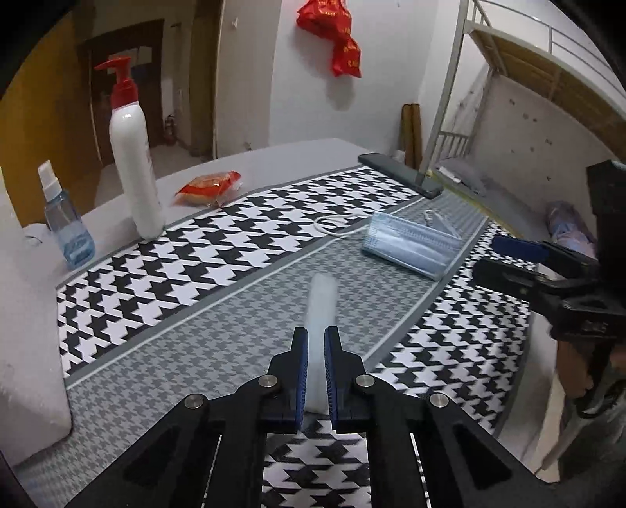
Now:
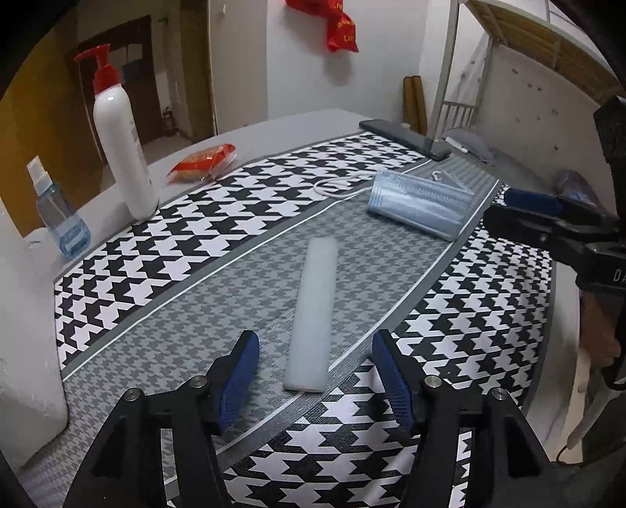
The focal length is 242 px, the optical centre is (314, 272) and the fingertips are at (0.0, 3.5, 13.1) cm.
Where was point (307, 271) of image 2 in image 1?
[311, 306]
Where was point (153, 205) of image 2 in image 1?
[160, 226]
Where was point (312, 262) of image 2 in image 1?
[315, 298]
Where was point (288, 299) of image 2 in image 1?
[289, 330]
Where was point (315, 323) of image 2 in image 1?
[319, 353]
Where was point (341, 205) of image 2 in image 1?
[338, 243]
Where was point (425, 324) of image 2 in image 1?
[408, 356]
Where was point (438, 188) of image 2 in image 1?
[428, 232]
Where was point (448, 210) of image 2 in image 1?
[436, 253]
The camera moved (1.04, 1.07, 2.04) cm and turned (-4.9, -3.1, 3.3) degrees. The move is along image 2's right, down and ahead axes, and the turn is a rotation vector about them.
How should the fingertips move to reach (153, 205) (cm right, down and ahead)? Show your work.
Same point in image 1: (160, 226)
Lens distortion: too large to triangulate
Depth ~ 20.4 cm
Right of the camera ~ -16.9 cm
Down from the camera ~ -7.0 cm
From the fingertips = (right, down, depth) - fingertips = (-16.9, -7.0, 20.4) - (0.0, 3.5, 13.1) = (-16.9, -10.5, 7.3) cm
Between the fingers? no
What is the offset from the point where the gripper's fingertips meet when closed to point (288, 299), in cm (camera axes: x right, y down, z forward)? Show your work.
Same point in image 1: (289, 330)
Lens distortion: small
Corrected for the turn = (289, 330) rotated by (4.9, 3.1, -3.3) degrees = (305, 309)
Shift in x = 305 - 288 = 17 px
Pixels from centre = 305 - 314 = -9 px
Depth = (focal length * move right - pixels from centre * move ahead) / shift = (242 * 1.04 - (-9) * 2.04) / 17 = (251.68 - (-18.36)) / 17 = 270.04 / 17 = 15.9 cm
Right of the camera = (x - centre x) * depth / focal length = (288 - 314) * 15.9 / 242 = -1.7 cm
Down from the camera = (y - centre y) * depth / focal length = (299 - 272) * 15.9 / 242 = 1.8 cm
From the fingertips = (right, down, depth) - fingertips = (-1.7, 1.8, 15.9) - (0.0, 3.5, 13.1) = (-1.7, -1.7, 2.8) cm
Between the fingers? no
